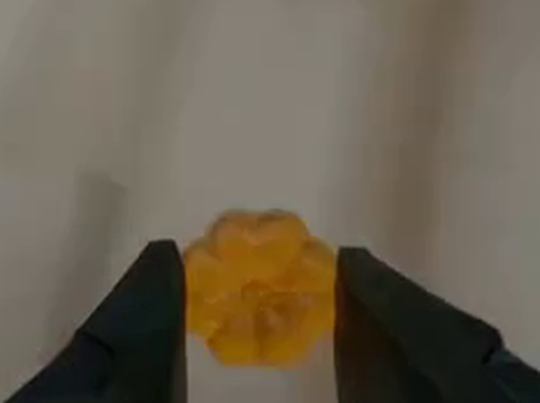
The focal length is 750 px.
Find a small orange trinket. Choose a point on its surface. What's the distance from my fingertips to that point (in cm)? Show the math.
Where the fingertips would meet: at (297, 291), depth ≈ 11.0 cm
Small orange trinket: at (263, 288), depth ≈ 10.5 cm
Ahead = object depth − fingertip depth = 10.5 − 11.0 = -0.5 cm
Right of the fingertips ≈ -0.5 cm
Down from the fingertips ≈ -0.1 cm
Straight-line distance = √(ahead² + right² + down²) = √((-0.5)² + (-0.5)² + (-0.1)²) = 0.7 cm
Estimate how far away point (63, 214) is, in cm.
17.2
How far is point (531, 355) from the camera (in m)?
0.14
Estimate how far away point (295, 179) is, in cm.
16.1
